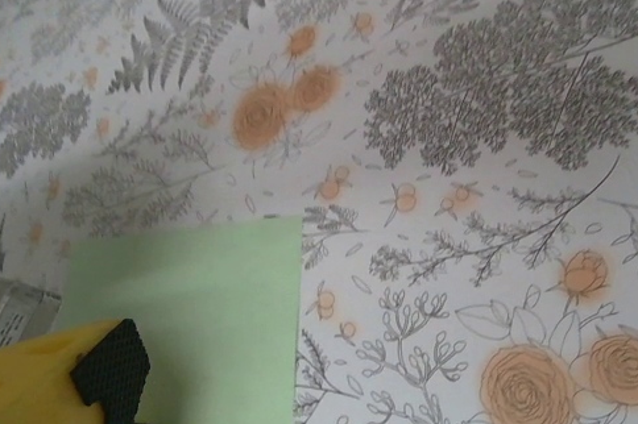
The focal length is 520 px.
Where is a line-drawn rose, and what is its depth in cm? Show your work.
Location: (525, 385)
Edges: (481, 395), (572, 395)
Span in pixels = 572 − 481 = 91 px
True span ≈ 3.8 cm
Depth = focal length × true span / span in pixels = 520 × 3.8 / 91 = 21.7 cm
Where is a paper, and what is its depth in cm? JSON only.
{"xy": [208, 295], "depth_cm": 30.3}
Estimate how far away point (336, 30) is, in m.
0.328
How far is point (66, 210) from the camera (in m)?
0.384
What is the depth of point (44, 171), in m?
0.411
